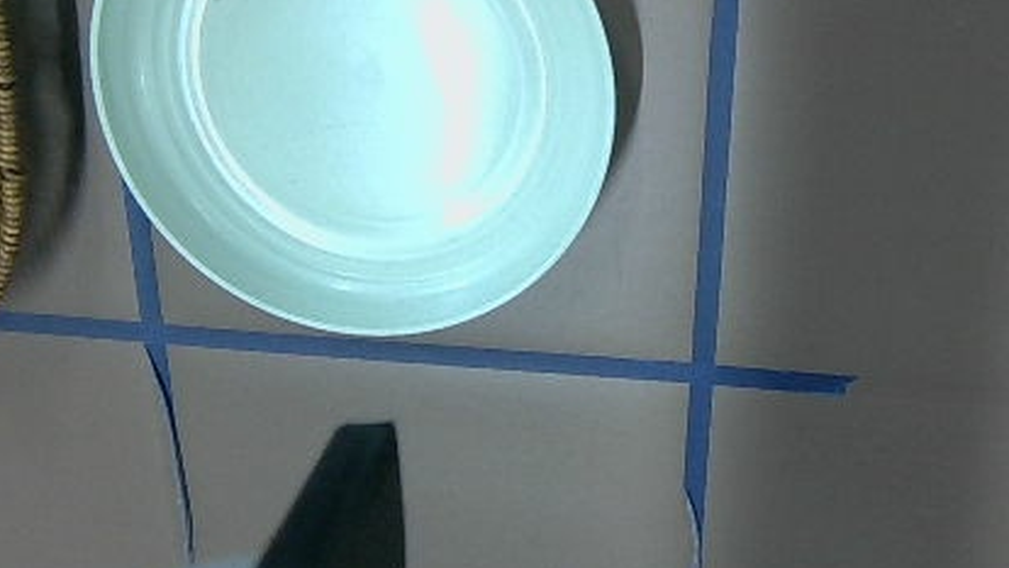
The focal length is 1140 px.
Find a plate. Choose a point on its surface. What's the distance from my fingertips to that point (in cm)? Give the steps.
Where the fingertips would meet: pixel (739, 446), depth ≈ 15.9 cm
Plate: pixel (354, 88), depth ≈ 44.2 cm
Forward = object depth − fingertip depth = 44.2 − 15.9 = 28.3 cm
Right of the fingertips ≈ -12.9 cm
Down from the fingertips ≈ -7.0 cm
Total distance = √(forward² + right² + down²) = √(28.3² + (-12.9)² + (-7.0)²) = 31.9 cm
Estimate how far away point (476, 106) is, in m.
0.44
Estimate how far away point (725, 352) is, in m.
0.47
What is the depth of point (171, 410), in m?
0.51
